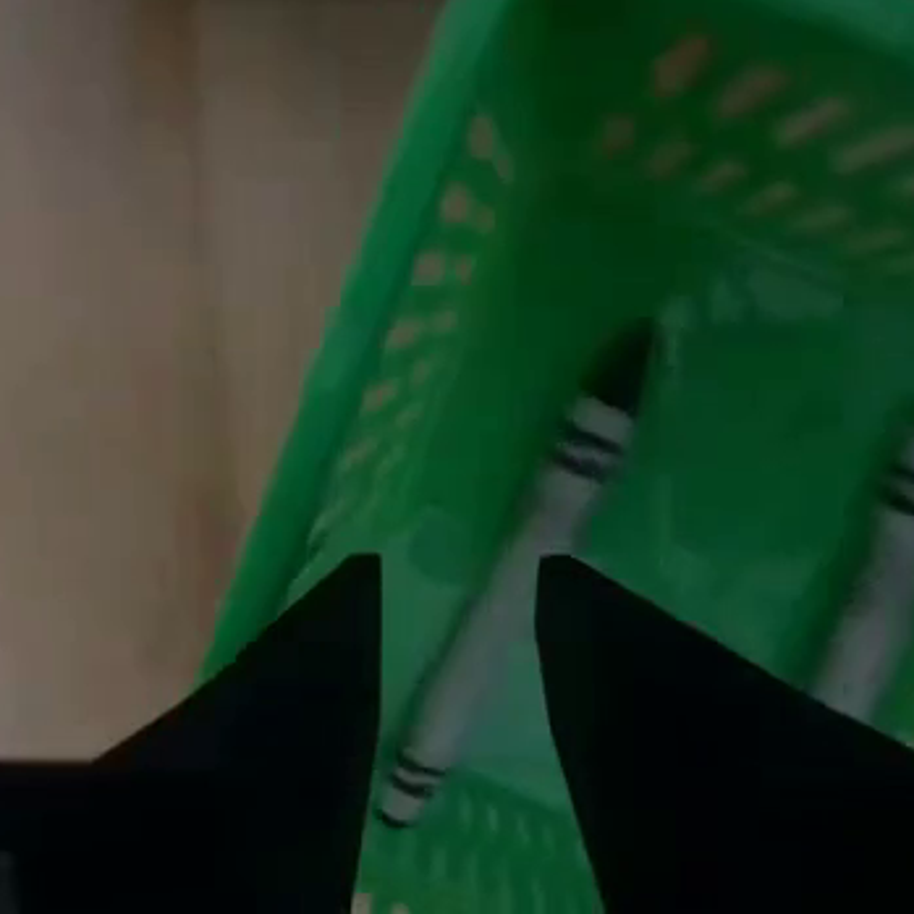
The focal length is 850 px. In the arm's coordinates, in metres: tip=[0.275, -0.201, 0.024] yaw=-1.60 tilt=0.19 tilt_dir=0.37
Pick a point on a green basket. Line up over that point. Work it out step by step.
Green basket: at (763, 155)
Spot straight below the gripper: (464, 539)
Offset right in the picture ≈ 0.036 m
Offset up in the picture ≈ 0.056 m
Picture right, in the arm's axes = (cos(yaw), sin(yaw)) = (cos(-1.60), sin(-1.60)) = (-0.029, -1.000)
Picture up, in the arm's axes = (-sin(yaw), cos(yaw)) = (1.000, -0.029)
Move = offset right · picture right + offset up · picture up = 0.036 · (-0.029, -1.000) + 0.056 · (1.000, -0.029) = (0.055, -0.038) m
Target = tip + move = (0.275, -0.201) + (0.055, -0.038) = (0.330, -0.239) m
Distance to move = √(0.055² + (-0.038)²) = 0.067 m
Lined up already (within 0.02 m)? 0.067 ≥ 0.02, so no
